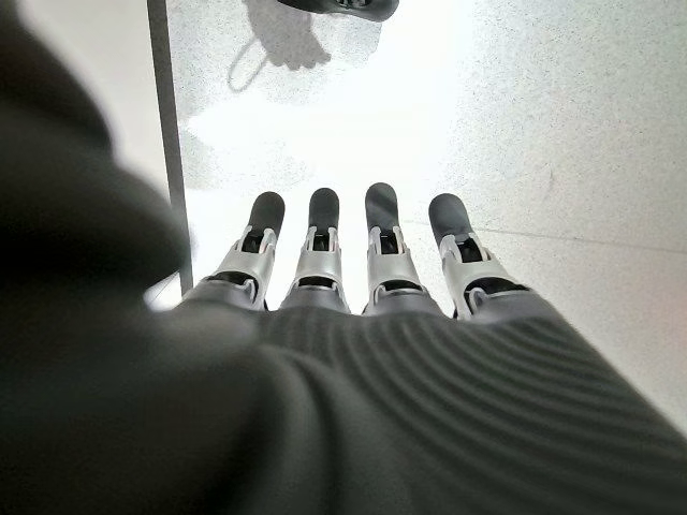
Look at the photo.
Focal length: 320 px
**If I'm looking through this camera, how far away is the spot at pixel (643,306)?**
19.9 in

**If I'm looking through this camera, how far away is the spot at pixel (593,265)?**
19.1 in

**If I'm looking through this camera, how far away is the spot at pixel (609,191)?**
17.3 in

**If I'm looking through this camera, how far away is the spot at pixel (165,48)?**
14.6 in

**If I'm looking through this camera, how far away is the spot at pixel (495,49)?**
14.9 in

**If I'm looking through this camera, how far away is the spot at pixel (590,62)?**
14.8 in

